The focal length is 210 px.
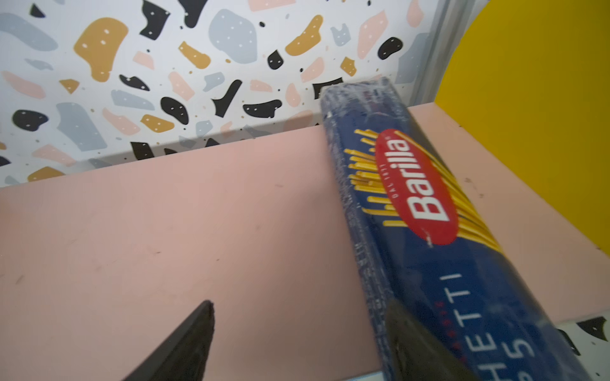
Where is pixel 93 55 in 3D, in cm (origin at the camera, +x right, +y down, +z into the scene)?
(-24.2, -14.7, 24.9)

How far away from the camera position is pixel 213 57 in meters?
0.278

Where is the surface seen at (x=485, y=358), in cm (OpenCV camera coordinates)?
(6.9, 5.9, 7.9)

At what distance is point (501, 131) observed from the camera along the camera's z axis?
17.3 centimetres

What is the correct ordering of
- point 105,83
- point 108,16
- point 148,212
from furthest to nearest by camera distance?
point 105,83, point 108,16, point 148,212

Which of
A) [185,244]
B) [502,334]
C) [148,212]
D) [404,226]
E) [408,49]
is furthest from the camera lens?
[408,49]

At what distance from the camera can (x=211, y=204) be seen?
0.179 metres

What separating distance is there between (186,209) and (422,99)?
0.390 meters

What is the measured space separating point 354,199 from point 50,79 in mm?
376

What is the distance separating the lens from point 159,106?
0.995 ft

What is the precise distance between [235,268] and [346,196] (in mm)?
86

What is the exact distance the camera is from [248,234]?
15.8cm

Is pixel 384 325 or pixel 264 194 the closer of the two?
pixel 384 325

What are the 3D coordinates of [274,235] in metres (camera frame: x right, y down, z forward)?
(-0.019, 0.031, 0.155)

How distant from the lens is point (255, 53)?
28.6 cm

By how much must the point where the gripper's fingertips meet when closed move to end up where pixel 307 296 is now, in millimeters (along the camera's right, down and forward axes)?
(5, 10, 33)

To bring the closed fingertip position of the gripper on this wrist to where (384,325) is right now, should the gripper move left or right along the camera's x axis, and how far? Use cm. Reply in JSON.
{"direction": "right", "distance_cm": 4.0}

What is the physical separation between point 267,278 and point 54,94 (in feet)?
1.158

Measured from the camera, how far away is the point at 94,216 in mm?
183

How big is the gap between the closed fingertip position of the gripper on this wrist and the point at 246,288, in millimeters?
52

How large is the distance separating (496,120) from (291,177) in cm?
17.5

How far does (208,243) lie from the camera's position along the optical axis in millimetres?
156

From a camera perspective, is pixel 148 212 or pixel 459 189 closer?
pixel 459 189

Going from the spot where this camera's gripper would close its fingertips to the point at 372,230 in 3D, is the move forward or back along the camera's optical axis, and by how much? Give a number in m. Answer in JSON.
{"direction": "forward", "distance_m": 0.021}

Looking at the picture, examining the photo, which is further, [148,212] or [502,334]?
[148,212]

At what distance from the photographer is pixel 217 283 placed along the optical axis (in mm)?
138

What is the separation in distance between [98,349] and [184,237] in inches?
2.77
